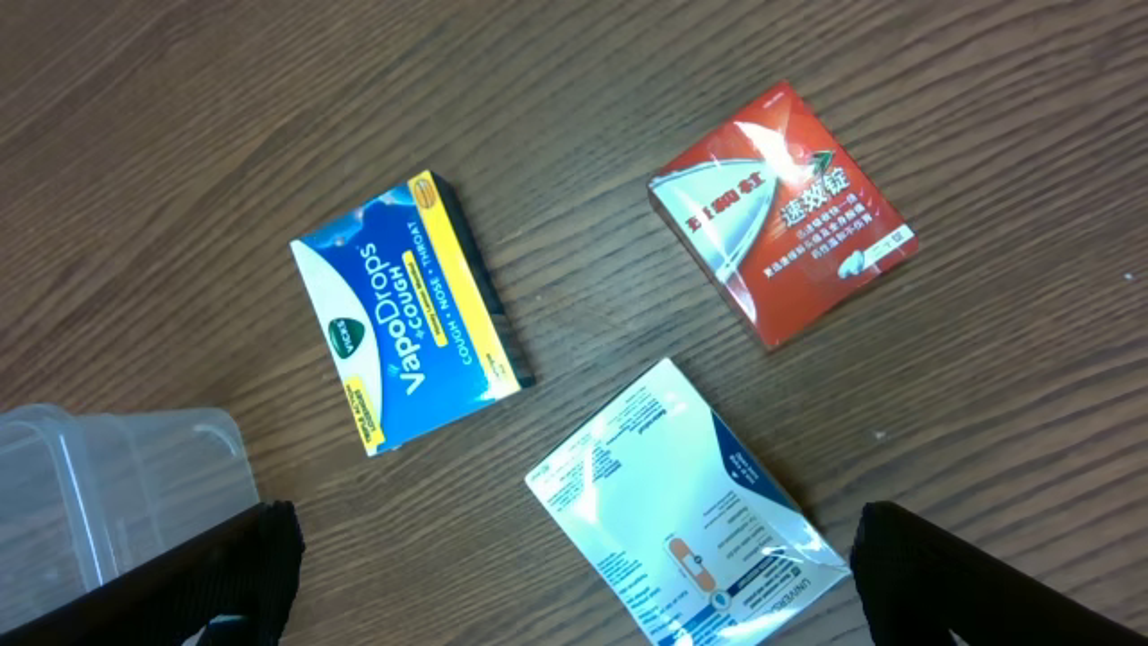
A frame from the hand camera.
The width of the box near (400, 289) is 8 centimeters.
The box near (400, 289) has a depth from the camera of 27 centimeters.
From where the picture was taken, the container near (121, 483) is about 22 centimeters away.
In the real scene, the container near (121, 483) and the box near (400, 289) are separated by 13 centimeters, point to point.
